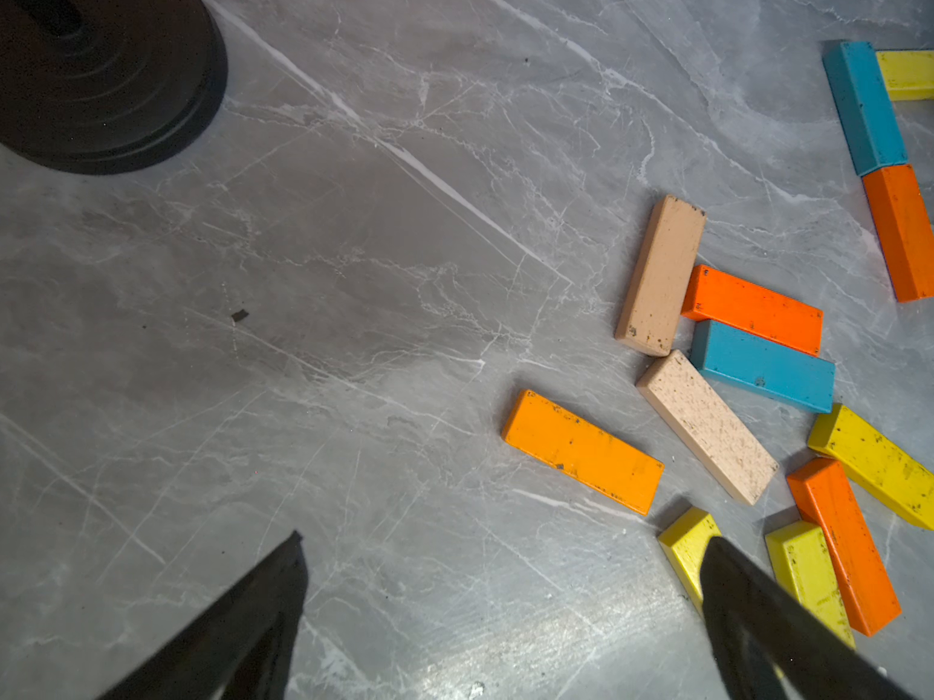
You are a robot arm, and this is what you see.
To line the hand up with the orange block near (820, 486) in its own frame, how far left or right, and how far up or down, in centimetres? In the gripper's own frame, pointing the fingers straight at the orange block near (820, 486) calls for a shift of 18.3 cm right and 9.5 cm down.
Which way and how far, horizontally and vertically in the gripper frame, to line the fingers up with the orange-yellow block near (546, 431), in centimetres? Move the gripper 2.0 cm right and 5.0 cm down.
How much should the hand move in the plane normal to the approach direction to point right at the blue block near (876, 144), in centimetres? The sideways and vertical offset from the gripper's axis to the blue block near (876, 144) is 25.9 cm right and 6.9 cm up.
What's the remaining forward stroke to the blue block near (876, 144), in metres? 0.246 m or so.
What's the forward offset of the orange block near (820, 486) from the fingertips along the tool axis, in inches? 4.4 in along the approach axis.
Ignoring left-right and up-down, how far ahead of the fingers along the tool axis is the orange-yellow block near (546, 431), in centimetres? About 10.3 cm, forward only.
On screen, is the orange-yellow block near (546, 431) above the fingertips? Yes.
